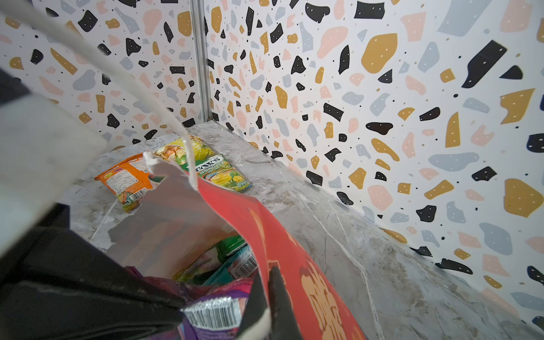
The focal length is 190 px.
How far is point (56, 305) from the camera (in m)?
0.07
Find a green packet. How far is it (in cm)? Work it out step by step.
Position in the image: (216, 170)
Edge pixels: (199, 160), (250, 183)
Size in pixels = sqrt((250 - 199)**2 + (183 - 160)**2) = 56 px
Physical size ~ 15.4 cm
Distance = focal length * physical size / size in pixels = 190 * 15.4 / 56 = 52.2 cm
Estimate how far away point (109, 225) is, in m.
0.39
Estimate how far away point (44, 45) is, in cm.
44.1
